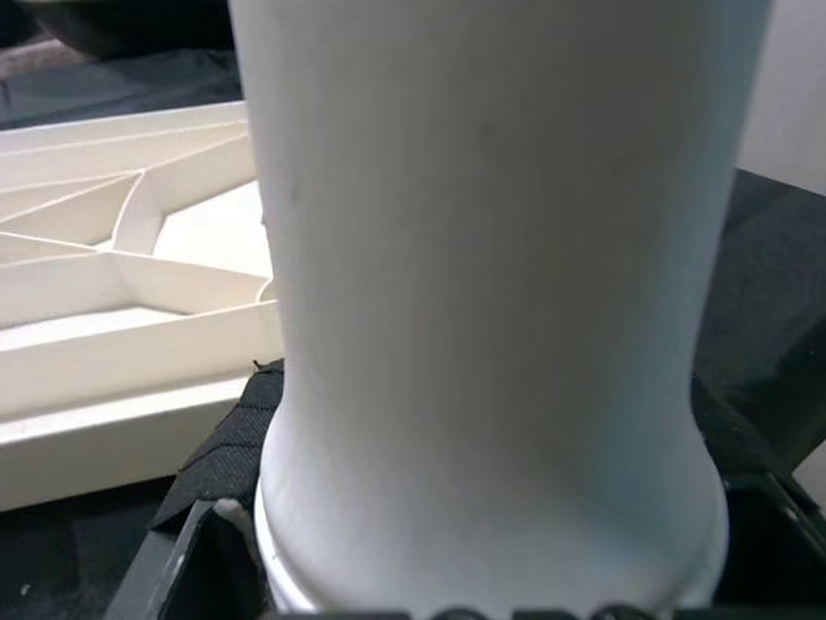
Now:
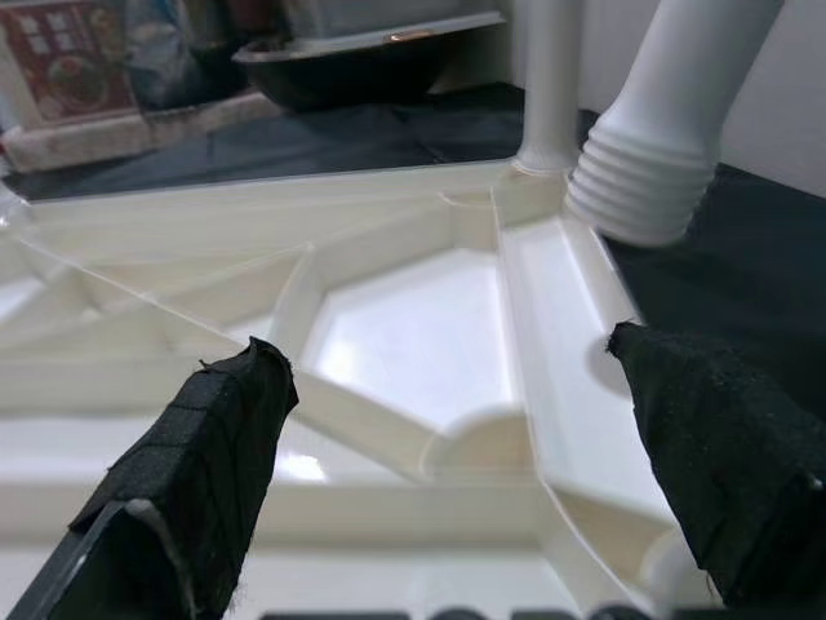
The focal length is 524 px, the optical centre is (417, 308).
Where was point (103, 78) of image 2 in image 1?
out of view
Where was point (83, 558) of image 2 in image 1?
on the gripper
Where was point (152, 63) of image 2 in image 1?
out of view
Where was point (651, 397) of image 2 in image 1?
on the gripper
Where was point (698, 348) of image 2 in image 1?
on the gripper
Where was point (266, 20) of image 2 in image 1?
out of view
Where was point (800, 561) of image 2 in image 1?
on the gripper
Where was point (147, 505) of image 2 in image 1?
on the gripper
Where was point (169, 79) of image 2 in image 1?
out of view
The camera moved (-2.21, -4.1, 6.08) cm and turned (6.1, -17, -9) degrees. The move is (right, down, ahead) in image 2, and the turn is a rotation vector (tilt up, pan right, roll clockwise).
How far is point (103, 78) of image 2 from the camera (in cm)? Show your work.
Same point in image 1: out of view, so can't triangulate
Estimated depth ≈ 89.6 cm
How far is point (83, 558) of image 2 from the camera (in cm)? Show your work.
Same point in image 1: it moves with the camera, so can't triangulate
Estimated depth ≈ 5.4 cm
